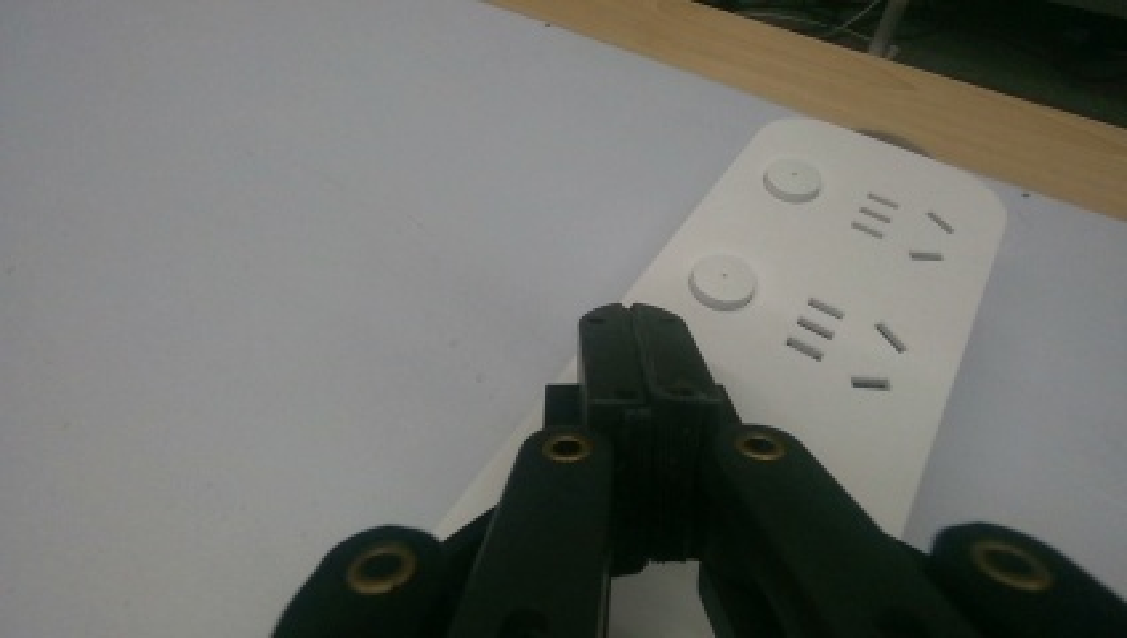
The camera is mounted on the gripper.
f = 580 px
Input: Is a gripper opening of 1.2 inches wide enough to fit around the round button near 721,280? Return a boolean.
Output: True
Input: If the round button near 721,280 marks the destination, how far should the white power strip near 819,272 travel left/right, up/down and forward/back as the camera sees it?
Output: Left by 0.9 inches / down by 0.1 inches / back by 0.2 inches
